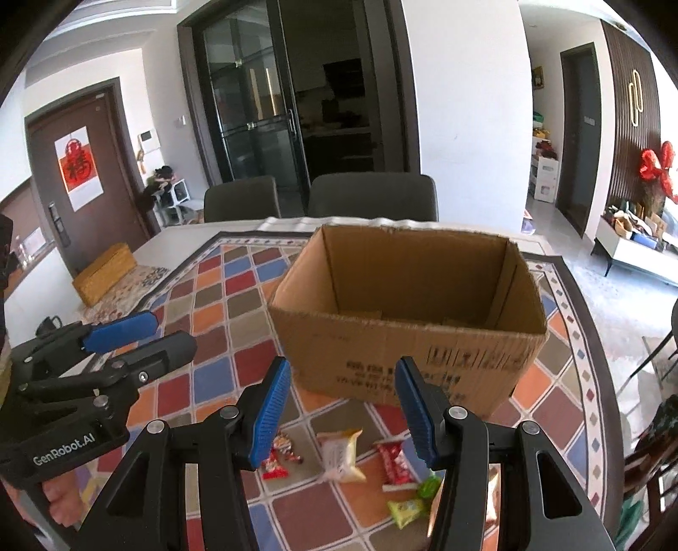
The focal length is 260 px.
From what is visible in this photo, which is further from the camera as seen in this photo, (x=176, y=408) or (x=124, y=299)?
(x=124, y=299)

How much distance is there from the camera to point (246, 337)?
0.396m

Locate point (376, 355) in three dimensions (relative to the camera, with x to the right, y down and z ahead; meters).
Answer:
(0.027, 0.052, 0.208)

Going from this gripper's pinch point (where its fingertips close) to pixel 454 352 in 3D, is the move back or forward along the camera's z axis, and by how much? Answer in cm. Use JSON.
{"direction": "forward", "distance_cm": 4.9}

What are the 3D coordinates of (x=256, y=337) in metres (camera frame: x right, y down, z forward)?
(-0.137, 0.073, 0.393)

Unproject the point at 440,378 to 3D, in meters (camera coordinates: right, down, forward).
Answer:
(0.084, 0.075, 0.206)

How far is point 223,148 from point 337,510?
82.90 inches

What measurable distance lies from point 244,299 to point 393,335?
14.47 inches

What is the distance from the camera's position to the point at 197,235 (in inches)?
31.80

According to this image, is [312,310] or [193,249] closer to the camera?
[312,310]

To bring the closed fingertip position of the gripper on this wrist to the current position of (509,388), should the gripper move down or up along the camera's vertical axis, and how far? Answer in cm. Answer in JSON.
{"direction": "down", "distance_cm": 5.1}

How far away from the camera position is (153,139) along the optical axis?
1527 mm

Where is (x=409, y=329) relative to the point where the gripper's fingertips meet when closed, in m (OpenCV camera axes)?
(0.045, -0.011, 0.047)

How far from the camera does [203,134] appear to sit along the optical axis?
1.487m

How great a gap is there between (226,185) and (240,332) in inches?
30.04

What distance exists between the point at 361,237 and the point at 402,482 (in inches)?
10.71

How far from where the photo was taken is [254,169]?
1690 mm

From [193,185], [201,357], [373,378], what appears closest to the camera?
[373,378]

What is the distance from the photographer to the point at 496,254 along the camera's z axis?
0.859 feet

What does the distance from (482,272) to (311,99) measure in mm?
3073

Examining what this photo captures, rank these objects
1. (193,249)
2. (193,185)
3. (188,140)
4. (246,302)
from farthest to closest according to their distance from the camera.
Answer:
(193,185), (188,140), (193,249), (246,302)

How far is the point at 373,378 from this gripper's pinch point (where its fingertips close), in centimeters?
12.0

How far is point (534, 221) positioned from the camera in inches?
83.87

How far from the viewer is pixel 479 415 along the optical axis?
24.0cm

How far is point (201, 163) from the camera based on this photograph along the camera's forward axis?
1.634 meters

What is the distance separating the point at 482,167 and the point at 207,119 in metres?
1.881

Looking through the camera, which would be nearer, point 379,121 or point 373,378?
point 373,378
